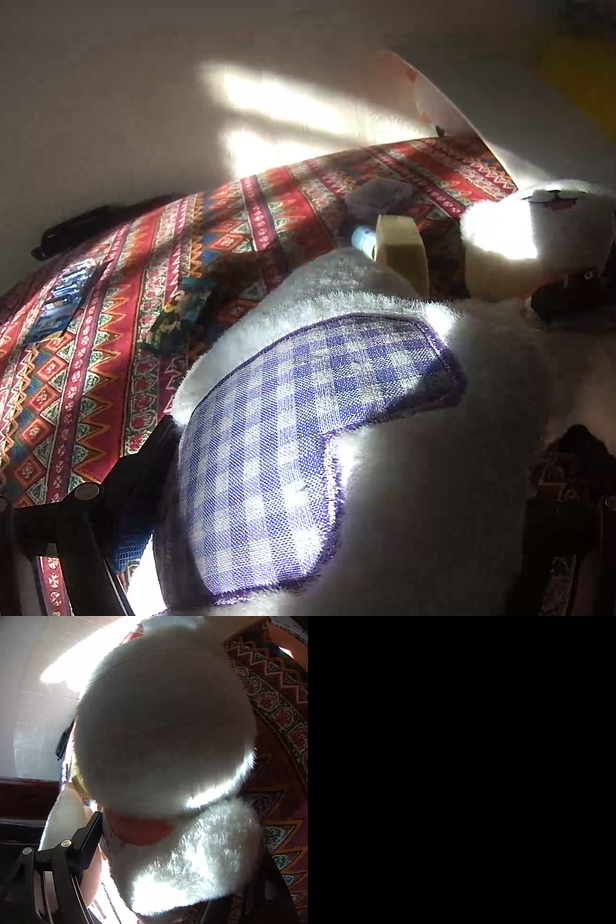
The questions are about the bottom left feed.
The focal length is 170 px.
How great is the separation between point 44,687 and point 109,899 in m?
0.740

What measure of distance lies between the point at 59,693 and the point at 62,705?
6.5cm

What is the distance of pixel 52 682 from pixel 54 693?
6.1cm

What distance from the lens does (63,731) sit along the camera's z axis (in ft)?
2.049

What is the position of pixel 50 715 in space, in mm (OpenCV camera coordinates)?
(-473, -262, 519)

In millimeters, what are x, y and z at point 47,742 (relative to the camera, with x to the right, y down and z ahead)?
(-573, -159, 630)

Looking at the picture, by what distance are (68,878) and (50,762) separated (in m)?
0.959

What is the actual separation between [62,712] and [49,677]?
0.191 m

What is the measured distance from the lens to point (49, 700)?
454 mm

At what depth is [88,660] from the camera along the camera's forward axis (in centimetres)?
39.2

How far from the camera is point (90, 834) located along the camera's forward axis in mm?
68

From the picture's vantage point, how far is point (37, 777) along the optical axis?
0.823 metres

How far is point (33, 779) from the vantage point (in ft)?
2.692

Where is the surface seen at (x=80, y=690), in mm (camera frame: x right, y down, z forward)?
(-302, -339, 491)

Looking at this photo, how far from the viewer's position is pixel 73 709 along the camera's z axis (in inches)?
21.81

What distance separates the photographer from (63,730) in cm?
61.8

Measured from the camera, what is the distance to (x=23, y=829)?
1.253m
